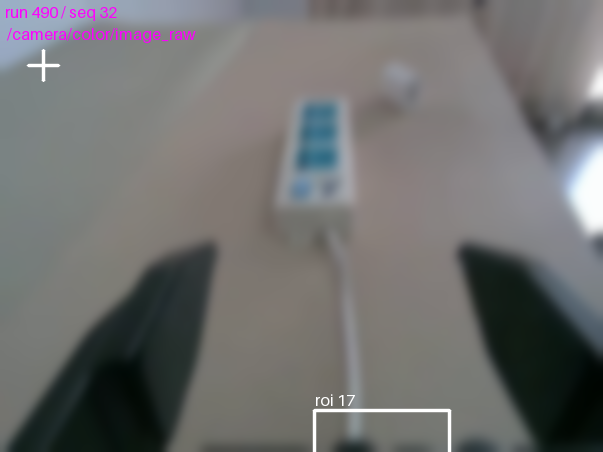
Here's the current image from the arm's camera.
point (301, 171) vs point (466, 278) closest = point (466, 278)
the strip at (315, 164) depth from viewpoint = 28.1 cm
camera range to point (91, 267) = 27.6 cm
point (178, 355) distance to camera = 7.3 cm
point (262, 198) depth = 32.0 cm
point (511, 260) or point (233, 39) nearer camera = point (511, 260)
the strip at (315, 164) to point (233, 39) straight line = 48.1 cm
